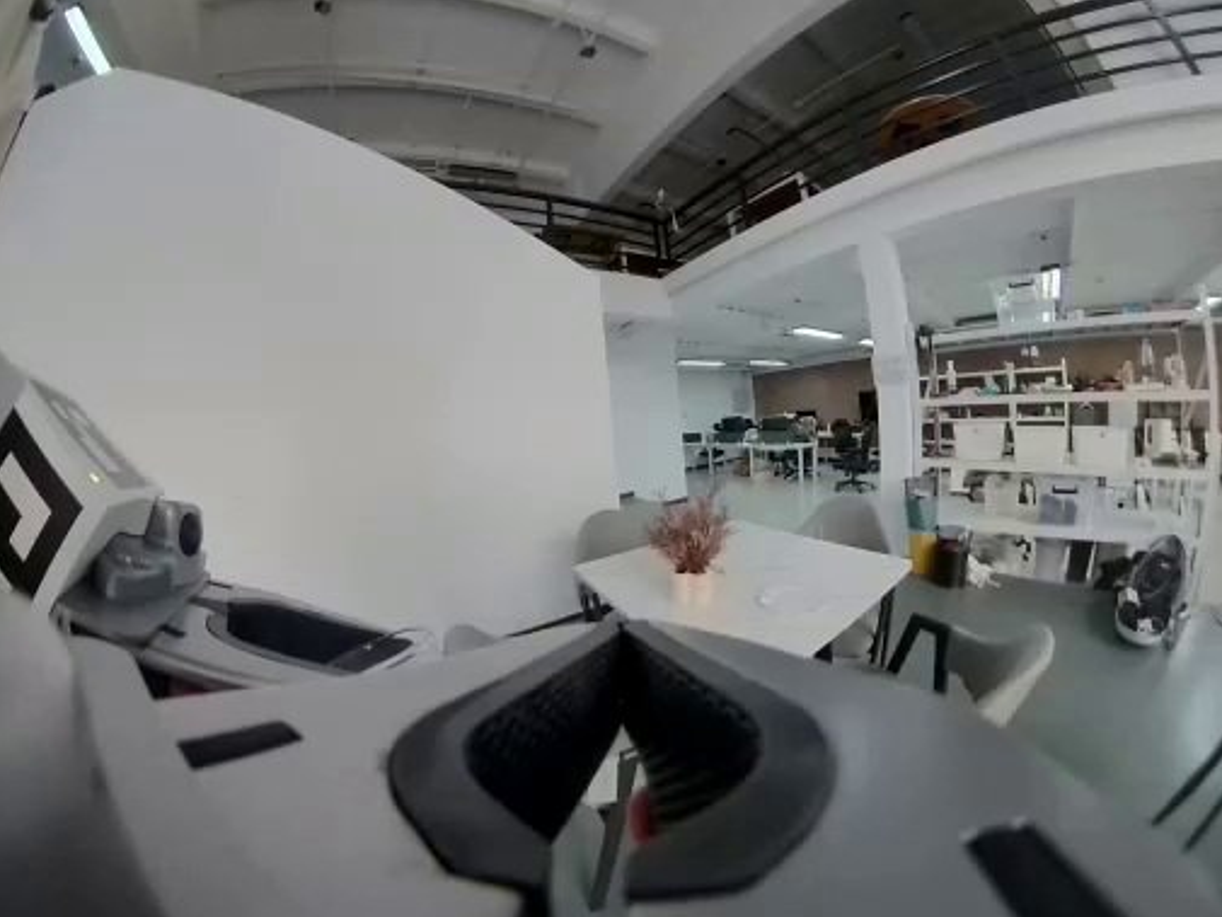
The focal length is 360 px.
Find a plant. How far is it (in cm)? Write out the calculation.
Pixel: (690, 538)
Edges: (666, 558), (720, 509)
Apparent span = √((720 - 666)² + (558 - 509)²) = 73 px
Real span ≈ 16.0 cm
Distance from the camera = focal length × real span / apparent span = 360 × 16.0 / 73 = 78.9 cm
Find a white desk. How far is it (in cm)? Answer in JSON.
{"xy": [782, 584], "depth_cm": 82.6}
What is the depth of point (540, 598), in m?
1.698
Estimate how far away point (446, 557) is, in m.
1.441
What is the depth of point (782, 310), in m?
4.564
